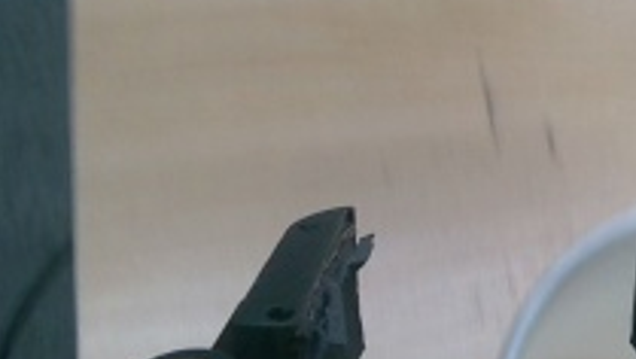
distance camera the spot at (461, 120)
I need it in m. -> 0.241 m.
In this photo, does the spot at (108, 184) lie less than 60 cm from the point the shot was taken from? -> Yes.
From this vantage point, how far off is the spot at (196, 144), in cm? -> 24.1 cm.
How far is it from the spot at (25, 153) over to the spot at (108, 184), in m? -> 0.887 m.
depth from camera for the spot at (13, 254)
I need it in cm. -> 99.3 cm.
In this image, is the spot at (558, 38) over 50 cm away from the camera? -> No.
